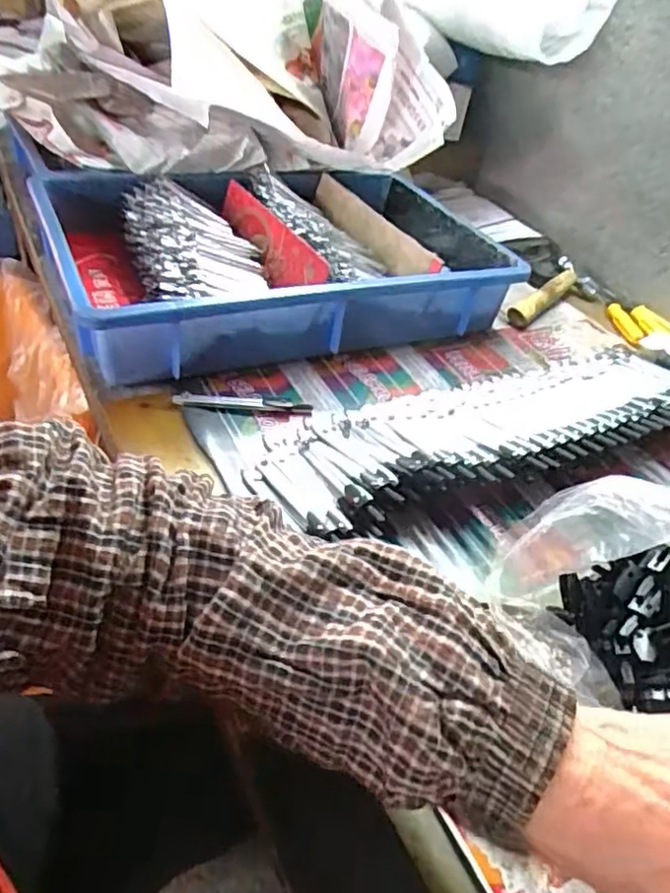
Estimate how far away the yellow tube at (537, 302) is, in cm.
72.8
